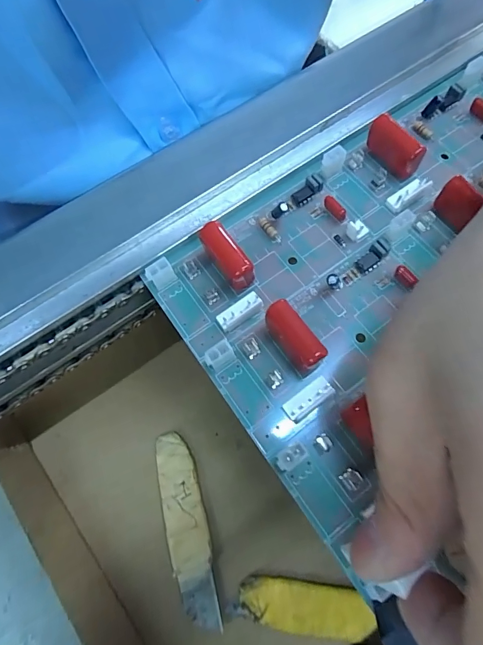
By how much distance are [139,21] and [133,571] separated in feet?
0.892

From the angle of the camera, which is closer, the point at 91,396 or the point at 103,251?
the point at 103,251

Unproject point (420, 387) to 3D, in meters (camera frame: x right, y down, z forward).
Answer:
(0.038, 0.014, 0.083)

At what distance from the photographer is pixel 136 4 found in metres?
0.160

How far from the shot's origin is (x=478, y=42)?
0.202 m

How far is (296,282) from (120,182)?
0.297 feet

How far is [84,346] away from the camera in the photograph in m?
0.191

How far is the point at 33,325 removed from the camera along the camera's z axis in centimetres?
16.0

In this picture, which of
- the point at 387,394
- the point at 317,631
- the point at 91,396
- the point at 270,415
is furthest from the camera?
the point at 91,396

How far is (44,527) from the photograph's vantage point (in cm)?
21.5

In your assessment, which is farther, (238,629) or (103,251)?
(238,629)

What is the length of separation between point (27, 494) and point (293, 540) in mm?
147

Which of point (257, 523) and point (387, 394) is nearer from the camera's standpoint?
point (387, 394)

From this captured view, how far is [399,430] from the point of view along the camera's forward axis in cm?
9.2

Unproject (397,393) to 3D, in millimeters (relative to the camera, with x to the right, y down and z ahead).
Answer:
(35, 16, 89)

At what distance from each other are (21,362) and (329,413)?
0.127m

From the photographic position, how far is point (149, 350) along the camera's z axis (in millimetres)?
292

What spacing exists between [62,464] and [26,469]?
1.9 cm

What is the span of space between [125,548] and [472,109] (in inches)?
11.66

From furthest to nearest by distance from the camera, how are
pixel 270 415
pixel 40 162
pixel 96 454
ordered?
pixel 96 454 → pixel 40 162 → pixel 270 415

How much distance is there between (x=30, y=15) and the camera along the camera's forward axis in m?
0.140

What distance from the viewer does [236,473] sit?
23.8cm

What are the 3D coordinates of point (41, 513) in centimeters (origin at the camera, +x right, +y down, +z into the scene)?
(-10.8, 10.2, 21.9)
